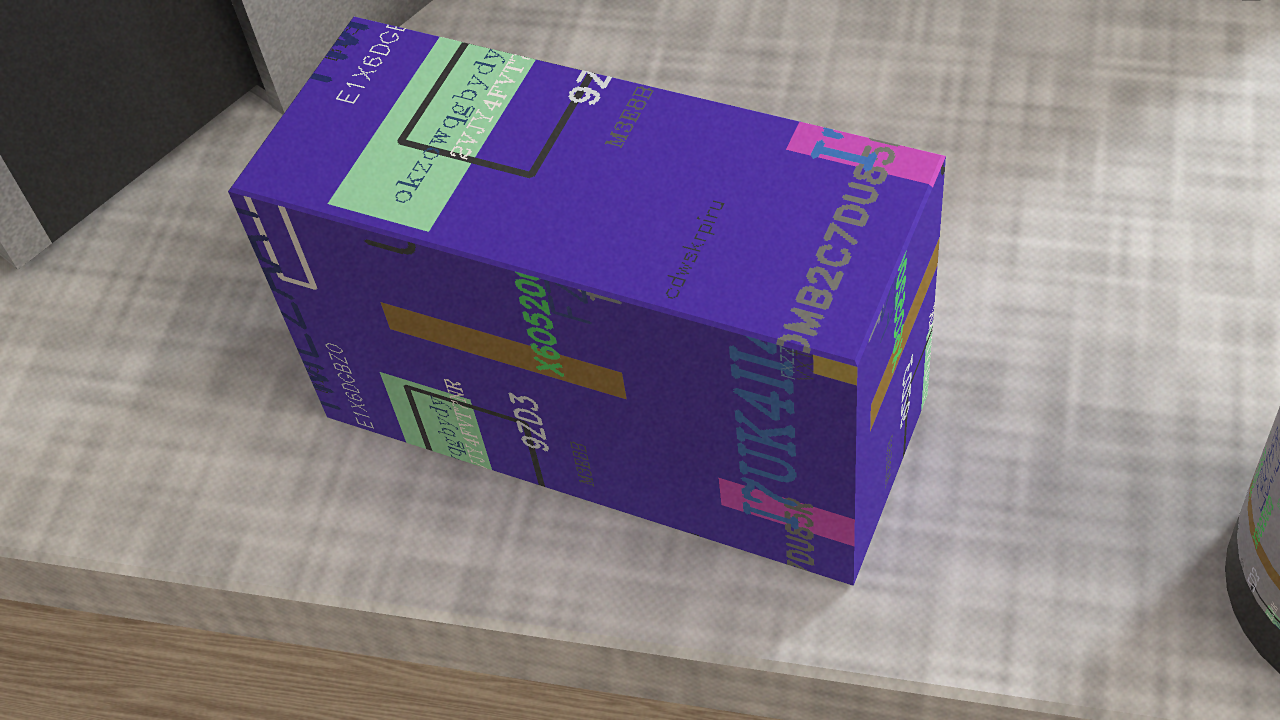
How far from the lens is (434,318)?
374 millimetres

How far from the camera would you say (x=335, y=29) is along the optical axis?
0.50 metres

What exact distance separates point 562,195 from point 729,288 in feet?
0.14

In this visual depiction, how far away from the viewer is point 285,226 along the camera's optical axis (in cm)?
36.8

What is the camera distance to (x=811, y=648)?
15.23 inches

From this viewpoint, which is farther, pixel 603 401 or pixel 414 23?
pixel 414 23

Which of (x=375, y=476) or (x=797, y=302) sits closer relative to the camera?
(x=797, y=302)

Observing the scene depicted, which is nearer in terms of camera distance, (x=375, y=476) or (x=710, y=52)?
(x=375, y=476)

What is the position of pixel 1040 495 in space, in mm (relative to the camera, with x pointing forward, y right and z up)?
(405, 97, -33)

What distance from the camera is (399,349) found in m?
0.39

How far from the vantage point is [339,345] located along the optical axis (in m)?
0.40

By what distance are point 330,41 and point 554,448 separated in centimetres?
17.2

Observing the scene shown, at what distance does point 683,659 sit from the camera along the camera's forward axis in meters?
0.39

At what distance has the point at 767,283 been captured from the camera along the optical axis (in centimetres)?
33.6

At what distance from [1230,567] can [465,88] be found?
205mm

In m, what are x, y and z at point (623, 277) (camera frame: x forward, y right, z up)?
(0.340, -0.003, 0.017)

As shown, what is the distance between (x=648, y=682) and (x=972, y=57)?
8.30 inches

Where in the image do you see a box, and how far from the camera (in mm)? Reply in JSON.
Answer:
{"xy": [605, 286], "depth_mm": 339}
